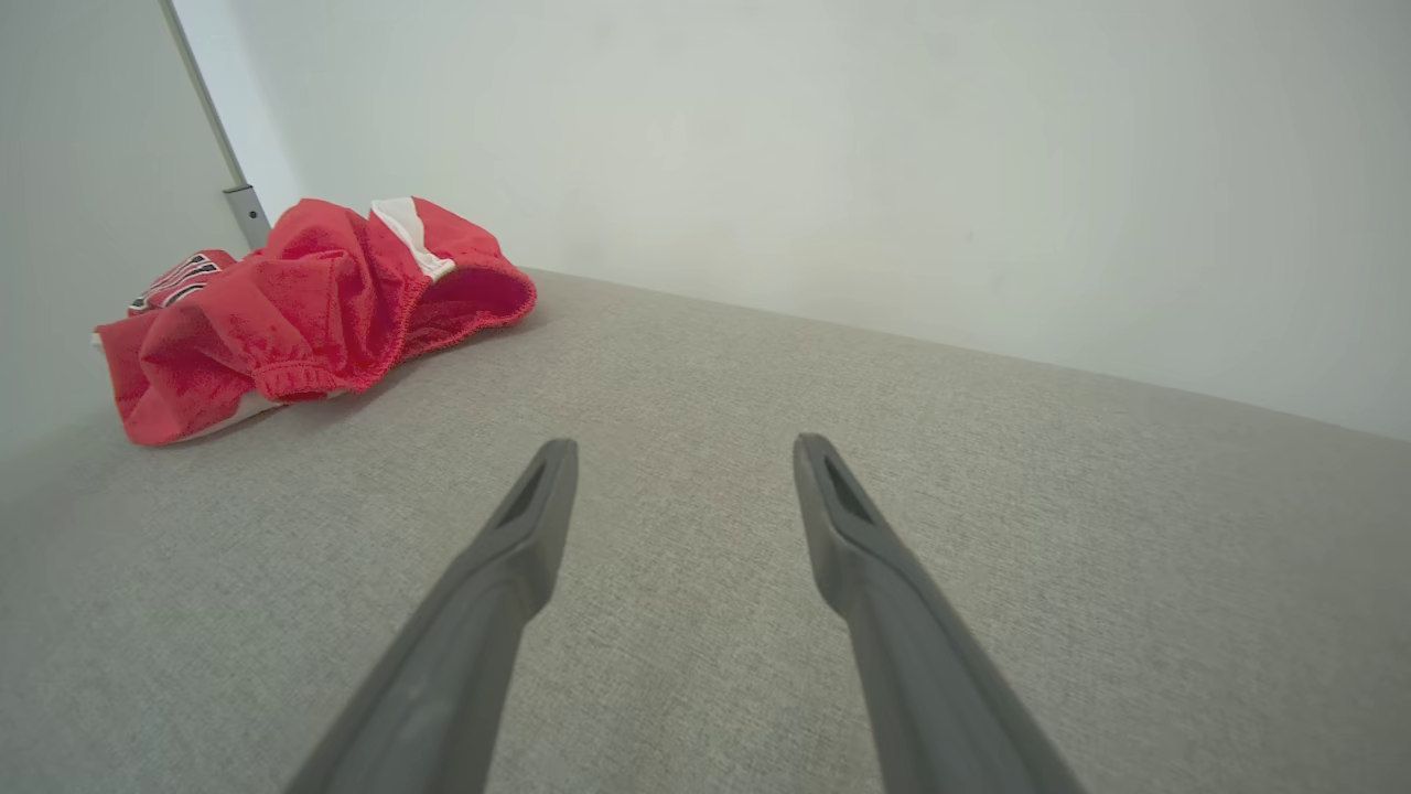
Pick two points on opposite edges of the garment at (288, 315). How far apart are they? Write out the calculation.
True size: about 25.0 cm
Edges: (114, 395), (480, 228)
Apparent size = sqrt((480 - 114)^2 + (395 - 228)^2) = 402 px
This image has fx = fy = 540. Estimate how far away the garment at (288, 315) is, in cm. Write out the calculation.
Distance = focal length * true size / apparent size = 540 * 25.0 / 402 = 33.6 cm
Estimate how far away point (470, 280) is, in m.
0.366
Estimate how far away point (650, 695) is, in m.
0.172
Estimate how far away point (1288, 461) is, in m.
0.241
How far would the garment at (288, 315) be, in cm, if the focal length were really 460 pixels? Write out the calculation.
Distance = focal length * true size / apparent size = 460 * 25.0 / 402 = 28.6 cm
